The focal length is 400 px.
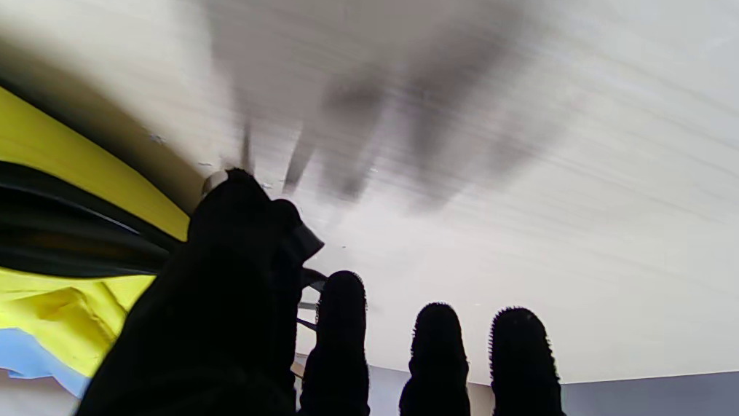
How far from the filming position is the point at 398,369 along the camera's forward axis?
67.8 cm

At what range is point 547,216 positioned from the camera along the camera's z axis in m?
0.18

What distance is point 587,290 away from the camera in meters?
0.26

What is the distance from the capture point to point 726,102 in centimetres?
11.6

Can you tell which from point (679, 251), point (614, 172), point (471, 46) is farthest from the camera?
point (679, 251)

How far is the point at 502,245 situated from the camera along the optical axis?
0.21 meters

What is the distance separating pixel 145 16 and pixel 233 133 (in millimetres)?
50

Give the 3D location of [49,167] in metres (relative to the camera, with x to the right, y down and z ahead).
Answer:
(-0.098, -0.013, 0.115)

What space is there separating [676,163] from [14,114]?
0.711 feet

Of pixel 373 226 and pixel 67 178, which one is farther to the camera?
pixel 373 226

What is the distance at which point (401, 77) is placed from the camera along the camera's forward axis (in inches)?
4.64

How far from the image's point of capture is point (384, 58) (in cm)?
11.2

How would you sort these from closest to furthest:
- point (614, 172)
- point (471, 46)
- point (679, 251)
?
point (471, 46)
point (614, 172)
point (679, 251)

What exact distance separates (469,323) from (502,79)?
0.28 metres

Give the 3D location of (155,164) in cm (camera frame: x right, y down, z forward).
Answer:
(-9.5, -1.9, 17.0)

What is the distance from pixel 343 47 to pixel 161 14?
50mm

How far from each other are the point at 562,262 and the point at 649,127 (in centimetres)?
11.2

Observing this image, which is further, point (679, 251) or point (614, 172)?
point (679, 251)

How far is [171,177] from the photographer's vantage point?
7.03 inches

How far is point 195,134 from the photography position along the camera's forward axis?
0.15 m

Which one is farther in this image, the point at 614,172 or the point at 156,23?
the point at 614,172

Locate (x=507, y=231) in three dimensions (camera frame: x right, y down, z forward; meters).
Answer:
(0.066, 0.011, 0.197)

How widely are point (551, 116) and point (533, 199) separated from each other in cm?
5.2
